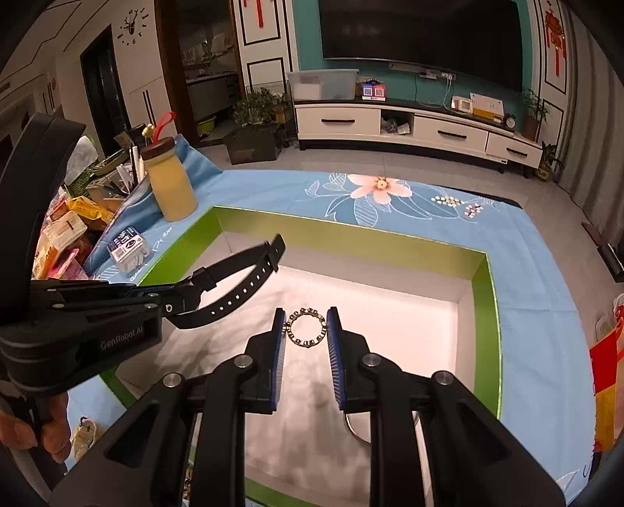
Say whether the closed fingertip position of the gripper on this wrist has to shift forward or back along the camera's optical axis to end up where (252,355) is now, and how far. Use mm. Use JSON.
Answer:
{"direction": "back", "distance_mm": 45}

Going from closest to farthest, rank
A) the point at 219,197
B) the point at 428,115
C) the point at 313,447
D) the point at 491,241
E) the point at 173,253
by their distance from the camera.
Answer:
the point at 313,447, the point at 173,253, the point at 491,241, the point at 219,197, the point at 428,115

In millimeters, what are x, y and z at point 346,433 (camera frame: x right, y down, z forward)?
(28, 133, 139)

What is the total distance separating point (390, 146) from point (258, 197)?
1540 millimetres

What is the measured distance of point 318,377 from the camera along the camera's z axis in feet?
0.580

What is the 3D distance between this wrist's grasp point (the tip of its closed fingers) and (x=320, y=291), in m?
0.111

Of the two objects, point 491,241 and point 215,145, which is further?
point 215,145

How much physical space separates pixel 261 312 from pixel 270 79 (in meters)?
2.036

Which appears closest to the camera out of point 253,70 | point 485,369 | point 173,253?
point 485,369

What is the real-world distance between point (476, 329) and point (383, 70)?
6.466 ft

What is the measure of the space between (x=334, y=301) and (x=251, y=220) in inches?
4.54

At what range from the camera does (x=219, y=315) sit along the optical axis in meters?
0.152

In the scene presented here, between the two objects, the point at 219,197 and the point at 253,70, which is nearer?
the point at 219,197

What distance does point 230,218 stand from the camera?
24.6cm

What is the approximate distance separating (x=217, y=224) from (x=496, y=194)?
5.509 feet

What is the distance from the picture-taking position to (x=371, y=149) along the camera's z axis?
1.638 m

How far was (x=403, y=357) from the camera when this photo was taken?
0.180 meters

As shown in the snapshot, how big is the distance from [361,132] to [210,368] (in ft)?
5.590

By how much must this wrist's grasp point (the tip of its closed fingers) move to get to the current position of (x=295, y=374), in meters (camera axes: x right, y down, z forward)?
(-0.012, 0.063, 0.051)

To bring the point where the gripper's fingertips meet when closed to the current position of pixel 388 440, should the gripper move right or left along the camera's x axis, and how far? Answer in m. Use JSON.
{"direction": "right", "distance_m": 0.019}

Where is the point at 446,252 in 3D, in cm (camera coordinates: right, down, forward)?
(11.5, -0.1, 17.6)

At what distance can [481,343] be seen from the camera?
12.9 centimetres

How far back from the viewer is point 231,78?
282.9 cm

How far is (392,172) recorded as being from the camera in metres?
1.390

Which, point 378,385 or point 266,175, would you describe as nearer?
point 378,385

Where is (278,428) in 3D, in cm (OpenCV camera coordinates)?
(-2.3, 13.2, 14.6)

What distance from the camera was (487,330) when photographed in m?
0.127
